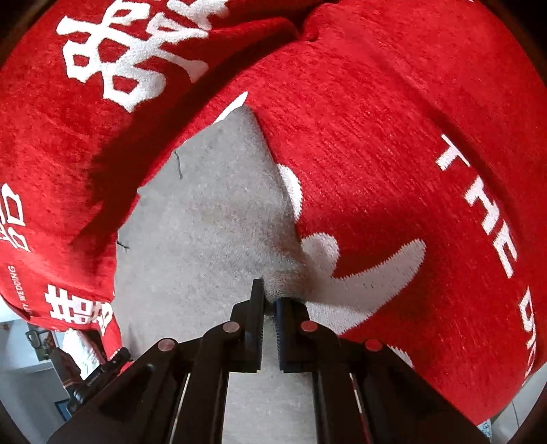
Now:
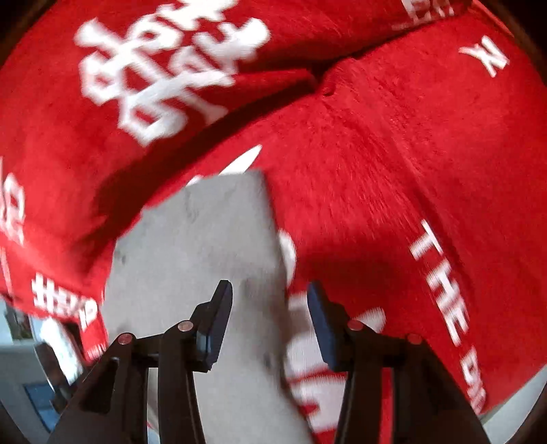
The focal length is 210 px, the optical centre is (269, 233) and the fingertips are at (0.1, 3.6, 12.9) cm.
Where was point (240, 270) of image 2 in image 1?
[240, 217]
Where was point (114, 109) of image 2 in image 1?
[95, 84]
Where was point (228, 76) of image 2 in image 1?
[203, 30]
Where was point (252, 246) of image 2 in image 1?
[249, 186]
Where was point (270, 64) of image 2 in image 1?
[245, 14]
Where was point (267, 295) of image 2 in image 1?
[273, 240]
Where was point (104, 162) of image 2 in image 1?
[91, 140]
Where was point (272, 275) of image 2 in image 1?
[276, 212]
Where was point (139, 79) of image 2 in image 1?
[116, 50]
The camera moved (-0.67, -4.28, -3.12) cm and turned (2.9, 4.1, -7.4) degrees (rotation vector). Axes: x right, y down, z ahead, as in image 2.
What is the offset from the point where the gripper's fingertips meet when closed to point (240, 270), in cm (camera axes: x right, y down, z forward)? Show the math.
Same point in image 1: (240, 217)
Lens distortion: small
Corrected for the turn = (240, 217) rotated by (-2.9, -4.1, 7.4) degrees = (226, 223)
Disparity in y = 223 - 270 = -47 px
Pixels from centre = 223 - 233 = -10 px
Depth = (focal length × move down - pixels from centre × move ahead) / disparity = (210 × (-4.28) - (-10) × (-3.12)) / (-47) = (-898.8 - 31.2) / (-47) = -930 / (-47) = 19.8 cm
Right of the camera = (x - centre x) × depth / focal length = (240 - 269) × 19.8 / 210 = -2.7 cm
Down from the camera = (y - centre y) × depth / focal length = (270 - 233) × 19.8 / 210 = 3.5 cm
Offset = (right, down, depth) - fingertips = (-2.7, 3.5, 19.8) - (0.1, 3.6, 12.9) = (-2.8, -0.1, 6.9) cm
Between the fingers? no
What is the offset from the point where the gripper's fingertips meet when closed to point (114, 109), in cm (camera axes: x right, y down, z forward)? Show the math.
Same point in image 1: (95, 84)
Lens distortion: too large to triangulate
Depth by eye ≈ 15.6 cm
Right of the camera ≈ -17.5 cm
Down from the camera ≈ -14.0 cm
Offset = (right, down, depth) - fingertips = (-17.5, -14.0, 15.6) - (0.1, 3.6, 12.9) = (-17.6, -17.6, 2.7) cm
Between the fingers? no
